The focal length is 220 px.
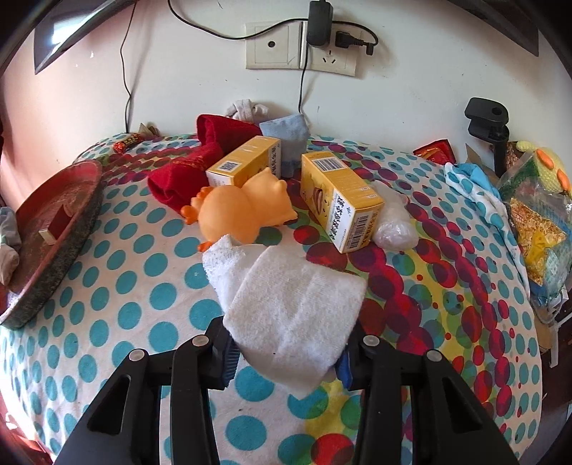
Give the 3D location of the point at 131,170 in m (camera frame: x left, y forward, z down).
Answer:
(0.245, 0.274, -0.115)

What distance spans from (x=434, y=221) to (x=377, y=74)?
238 mm

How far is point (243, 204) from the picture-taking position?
0.15 m

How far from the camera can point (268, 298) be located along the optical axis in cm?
8.3

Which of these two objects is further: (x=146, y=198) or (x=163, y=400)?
(x=146, y=198)

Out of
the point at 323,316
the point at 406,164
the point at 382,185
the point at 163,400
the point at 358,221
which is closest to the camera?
the point at 323,316

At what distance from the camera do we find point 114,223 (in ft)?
0.66

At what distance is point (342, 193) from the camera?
155 mm

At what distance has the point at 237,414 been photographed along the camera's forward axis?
10.1cm

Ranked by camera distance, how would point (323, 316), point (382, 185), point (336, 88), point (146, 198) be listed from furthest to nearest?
point (336, 88), point (146, 198), point (382, 185), point (323, 316)

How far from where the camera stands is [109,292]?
0.480ft

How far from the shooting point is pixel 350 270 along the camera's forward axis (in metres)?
0.17

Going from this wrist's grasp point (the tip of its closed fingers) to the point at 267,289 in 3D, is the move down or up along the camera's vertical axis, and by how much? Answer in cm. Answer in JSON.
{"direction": "up", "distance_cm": 1.8}

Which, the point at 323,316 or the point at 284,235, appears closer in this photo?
the point at 323,316

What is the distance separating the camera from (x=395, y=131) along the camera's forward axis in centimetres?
30.8

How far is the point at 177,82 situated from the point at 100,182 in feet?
0.72

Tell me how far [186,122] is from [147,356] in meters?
0.42

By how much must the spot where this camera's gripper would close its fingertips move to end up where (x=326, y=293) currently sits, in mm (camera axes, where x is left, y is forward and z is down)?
(-15, -45, -17)

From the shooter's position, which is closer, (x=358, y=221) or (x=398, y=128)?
(x=358, y=221)

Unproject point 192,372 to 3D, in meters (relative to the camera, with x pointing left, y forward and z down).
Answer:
(0.030, 0.058, 0.042)

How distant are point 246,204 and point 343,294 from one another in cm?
9.9

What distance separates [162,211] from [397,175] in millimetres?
307

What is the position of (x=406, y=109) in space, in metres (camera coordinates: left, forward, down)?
(-0.201, 0.273, -0.221)

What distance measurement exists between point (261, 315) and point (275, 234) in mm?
120

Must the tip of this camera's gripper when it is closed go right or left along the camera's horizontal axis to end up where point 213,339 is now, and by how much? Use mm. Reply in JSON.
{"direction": "left", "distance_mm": 29}

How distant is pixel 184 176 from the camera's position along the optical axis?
168 millimetres

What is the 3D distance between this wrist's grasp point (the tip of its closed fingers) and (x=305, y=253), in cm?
6.3
